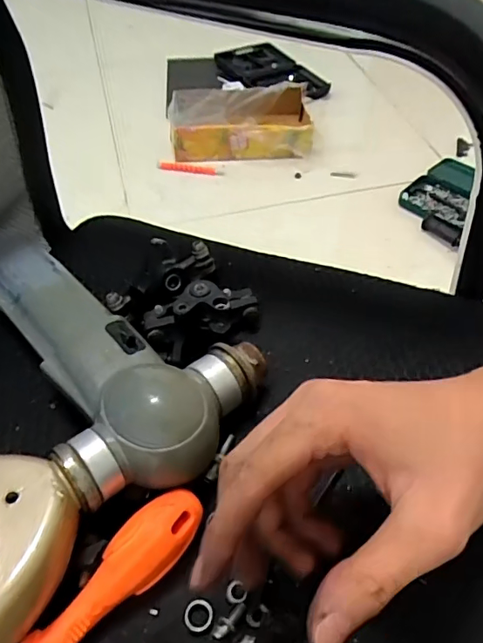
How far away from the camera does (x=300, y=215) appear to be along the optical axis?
45.42 inches

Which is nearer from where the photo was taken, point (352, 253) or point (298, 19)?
point (298, 19)

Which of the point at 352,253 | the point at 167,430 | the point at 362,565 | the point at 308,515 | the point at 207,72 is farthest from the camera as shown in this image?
the point at 207,72

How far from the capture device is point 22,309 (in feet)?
1.174

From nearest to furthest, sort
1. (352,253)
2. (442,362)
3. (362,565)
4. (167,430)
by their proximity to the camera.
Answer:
1. (362,565)
2. (167,430)
3. (442,362)
4. (352,253)

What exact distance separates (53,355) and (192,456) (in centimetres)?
11.9

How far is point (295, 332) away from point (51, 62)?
52.78 inches

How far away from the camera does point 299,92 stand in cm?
130.0

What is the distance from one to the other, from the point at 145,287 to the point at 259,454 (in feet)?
0.670

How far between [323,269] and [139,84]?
1.203 m

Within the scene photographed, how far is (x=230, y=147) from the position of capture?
1214mm

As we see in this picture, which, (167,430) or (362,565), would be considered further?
(167,430)

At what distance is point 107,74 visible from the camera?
4.620 feet

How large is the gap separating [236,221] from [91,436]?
3.138ft

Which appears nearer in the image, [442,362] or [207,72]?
[442,362]

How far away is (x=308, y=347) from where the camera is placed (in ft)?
1.177

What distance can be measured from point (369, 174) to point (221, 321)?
1.094 metres

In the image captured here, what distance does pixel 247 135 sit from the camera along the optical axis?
1.186 meters

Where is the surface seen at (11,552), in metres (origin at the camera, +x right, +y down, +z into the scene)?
(-0.104, 0.105, 0.229)

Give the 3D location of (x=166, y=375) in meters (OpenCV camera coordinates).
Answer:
(-0.044, 0.032, 0.300)

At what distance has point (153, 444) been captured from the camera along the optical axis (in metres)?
0.267

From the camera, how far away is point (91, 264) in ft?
1.408

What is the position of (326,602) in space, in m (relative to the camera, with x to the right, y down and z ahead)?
(0.029, 0.097, 0.175)
